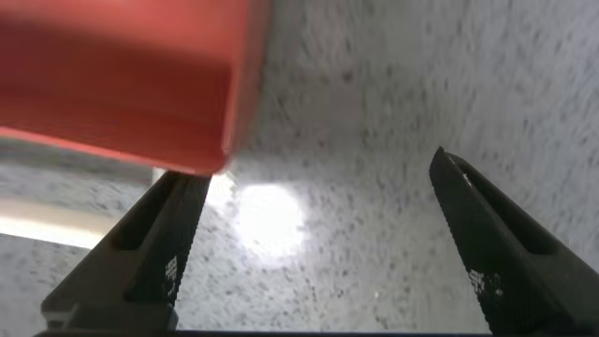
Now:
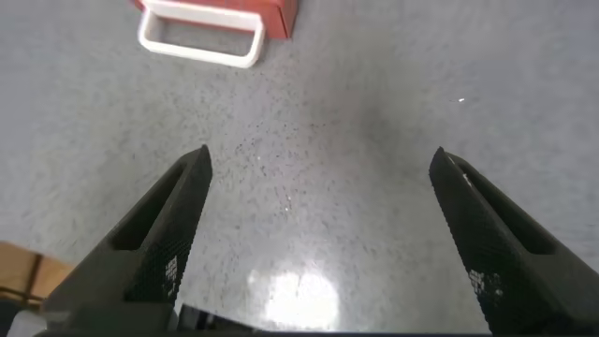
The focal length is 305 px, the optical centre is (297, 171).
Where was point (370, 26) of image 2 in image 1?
out of view
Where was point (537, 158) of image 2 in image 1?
out of view
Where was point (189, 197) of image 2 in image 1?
on the gripper
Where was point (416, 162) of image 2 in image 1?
[578, 209]
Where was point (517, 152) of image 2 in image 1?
out of view
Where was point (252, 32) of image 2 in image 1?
out of view
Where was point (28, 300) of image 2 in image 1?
out of view
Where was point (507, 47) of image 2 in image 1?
out of view
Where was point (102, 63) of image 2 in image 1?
out of view
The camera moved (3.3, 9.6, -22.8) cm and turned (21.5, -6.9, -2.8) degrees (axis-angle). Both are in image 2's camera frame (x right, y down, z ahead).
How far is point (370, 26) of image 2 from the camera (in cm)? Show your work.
Same point in image 1: out of view, so can't triangulate
Estimated depth ≈ 37.7 cm
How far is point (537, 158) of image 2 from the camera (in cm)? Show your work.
Same point in image 1: out of view, so can't triangulate
Estimated depth ≈ 34.1 cm
